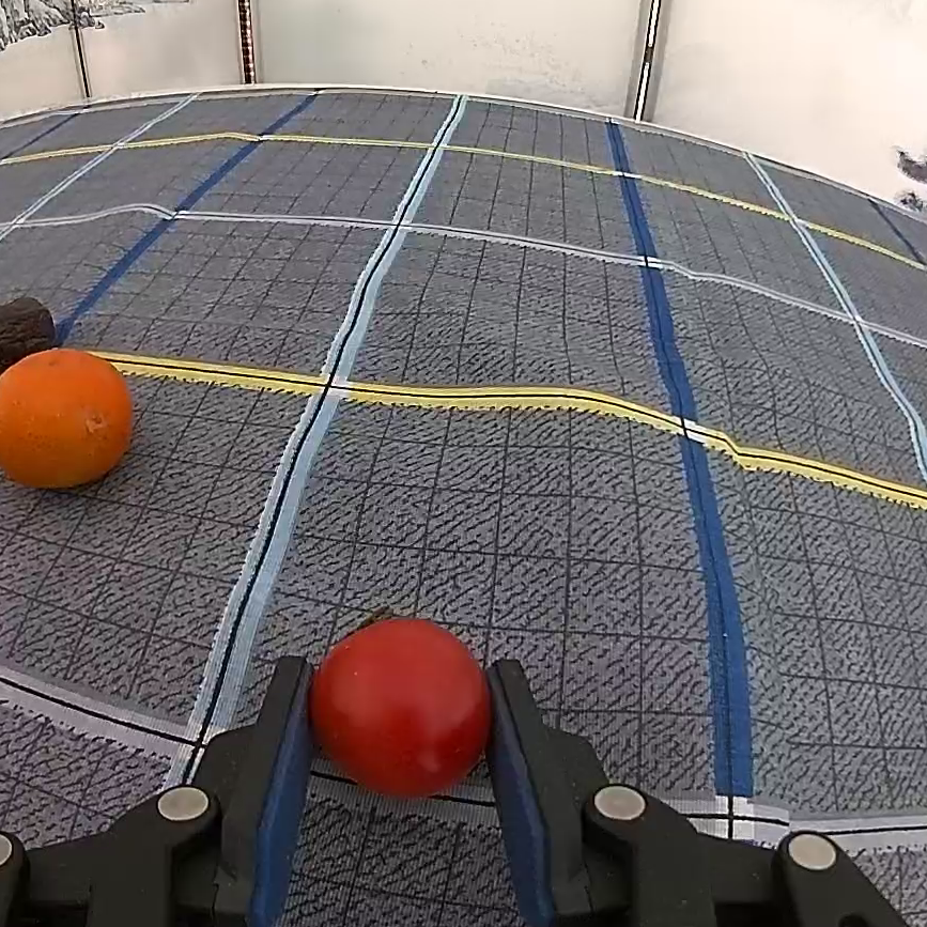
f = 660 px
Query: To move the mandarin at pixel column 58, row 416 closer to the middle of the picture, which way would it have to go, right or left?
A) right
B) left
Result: A) right
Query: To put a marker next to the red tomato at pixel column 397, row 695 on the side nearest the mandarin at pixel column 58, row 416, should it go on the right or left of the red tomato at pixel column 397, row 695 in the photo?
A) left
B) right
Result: A) left
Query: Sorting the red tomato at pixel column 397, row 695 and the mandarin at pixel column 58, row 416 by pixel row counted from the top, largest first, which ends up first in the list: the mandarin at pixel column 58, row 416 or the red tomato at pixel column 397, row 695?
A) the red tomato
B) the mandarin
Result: A) the red tomato
